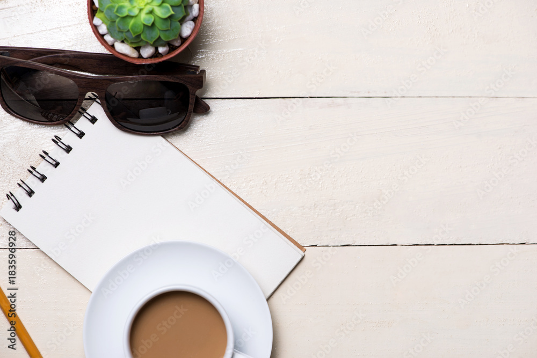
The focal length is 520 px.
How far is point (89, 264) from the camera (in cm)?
37.2
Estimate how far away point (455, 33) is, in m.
0.403
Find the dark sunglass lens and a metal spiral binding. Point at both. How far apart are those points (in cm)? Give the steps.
Dark sunglass lens: pixel (148, 105), depth ≈ 37.0 cm
Metal spiral binding: pixel (41, 175), depth ≈ 37.3 cm
Gap across the image ≈ 9.1 cm
Depth gap = 37.3 - 37.0 = 0.3 cm
Straight-line distance = sqrt(gap across the image^2 + depth gap^2) = sqrt(9.1^2 + 0.3^2) = 9.1 cm
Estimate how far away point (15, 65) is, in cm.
36.0
